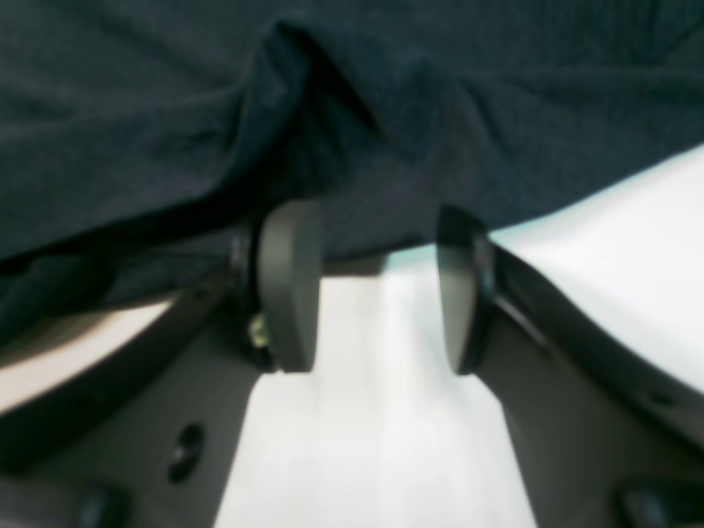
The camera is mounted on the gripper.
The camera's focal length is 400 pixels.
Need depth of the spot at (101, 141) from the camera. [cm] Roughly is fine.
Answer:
15
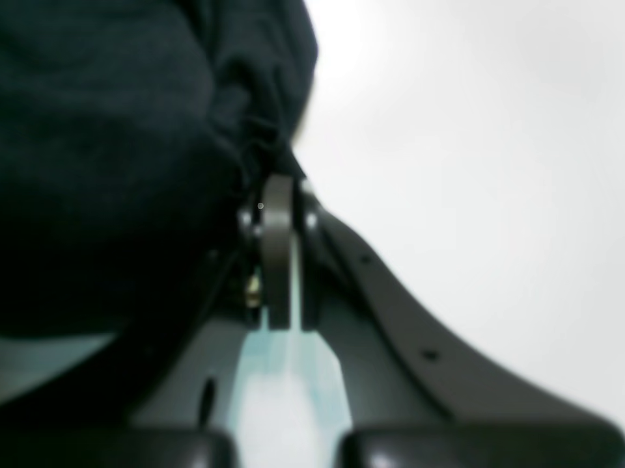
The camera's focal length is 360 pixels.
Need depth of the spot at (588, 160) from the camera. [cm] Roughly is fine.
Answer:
14
